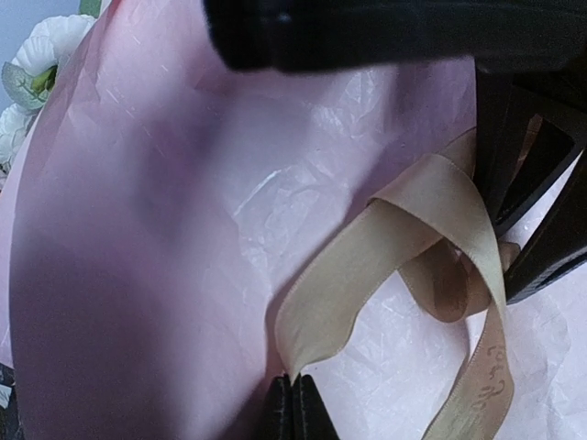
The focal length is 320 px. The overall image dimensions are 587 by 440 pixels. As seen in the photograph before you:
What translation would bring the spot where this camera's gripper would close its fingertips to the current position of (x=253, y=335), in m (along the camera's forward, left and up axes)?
(0.007, 0.013, 0.016)

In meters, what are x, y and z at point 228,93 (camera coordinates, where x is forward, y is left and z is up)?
(0.121, 0.023, 0.052)

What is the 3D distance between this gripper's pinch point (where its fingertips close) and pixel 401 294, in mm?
51

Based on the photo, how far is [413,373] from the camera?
10.3 centimetres

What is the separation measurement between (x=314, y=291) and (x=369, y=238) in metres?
0.027

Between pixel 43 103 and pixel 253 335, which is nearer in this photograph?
pixel 253 335

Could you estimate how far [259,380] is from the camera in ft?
0.307

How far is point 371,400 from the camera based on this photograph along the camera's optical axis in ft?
0.328

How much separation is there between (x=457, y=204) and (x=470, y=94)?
61mm

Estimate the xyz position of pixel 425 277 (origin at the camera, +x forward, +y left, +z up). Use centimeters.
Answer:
(10.7, -5.1, -2.1)

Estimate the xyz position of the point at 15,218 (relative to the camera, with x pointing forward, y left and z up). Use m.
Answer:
(0.100, 0.116, 0.001)

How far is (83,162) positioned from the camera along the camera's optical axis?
0.107m

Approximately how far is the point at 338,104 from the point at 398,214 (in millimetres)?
49

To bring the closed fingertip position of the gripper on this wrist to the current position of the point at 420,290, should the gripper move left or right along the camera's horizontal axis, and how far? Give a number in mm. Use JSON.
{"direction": "right", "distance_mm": 47}

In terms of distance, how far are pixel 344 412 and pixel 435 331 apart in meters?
0.046

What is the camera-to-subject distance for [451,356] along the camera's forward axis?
0.104 metres

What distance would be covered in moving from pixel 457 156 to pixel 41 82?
198 millimetres

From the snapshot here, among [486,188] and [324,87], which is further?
[324,87]

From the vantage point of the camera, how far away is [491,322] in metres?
0.102

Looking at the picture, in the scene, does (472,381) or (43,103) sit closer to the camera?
(472,381)

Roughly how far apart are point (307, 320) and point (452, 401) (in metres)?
0.071

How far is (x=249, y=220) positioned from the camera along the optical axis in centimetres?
11.1

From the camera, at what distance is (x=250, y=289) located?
0.105 metres

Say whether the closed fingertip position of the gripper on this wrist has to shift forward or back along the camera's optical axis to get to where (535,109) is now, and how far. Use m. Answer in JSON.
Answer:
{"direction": "back", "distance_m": 0.026}

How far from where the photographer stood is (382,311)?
0.107 metres
